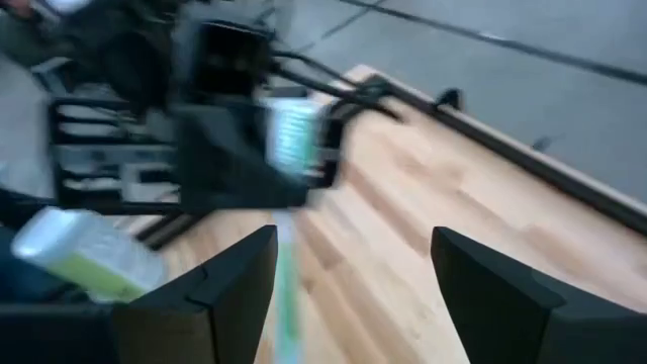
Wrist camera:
Given the point at 561,232 and the point at 584,18, the farther one from the lens is the point at 584,18.
For the point at 395,287 versus the point at 73,42, closer to the camera is the point at 73,42.
As the crow flies, the point at 561,232 to the point at 442,97 is 33cm.
